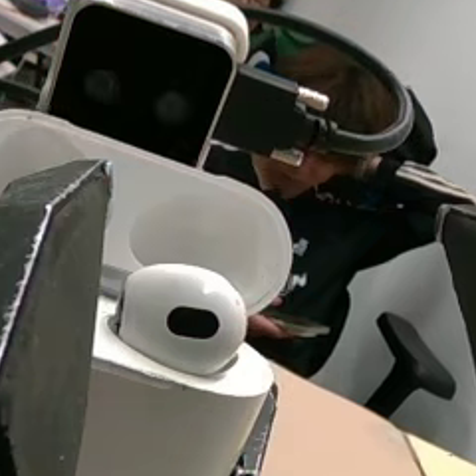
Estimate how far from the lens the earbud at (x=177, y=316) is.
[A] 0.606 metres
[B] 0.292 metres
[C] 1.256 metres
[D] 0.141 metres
D
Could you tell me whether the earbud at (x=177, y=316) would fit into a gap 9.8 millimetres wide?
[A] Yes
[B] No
B
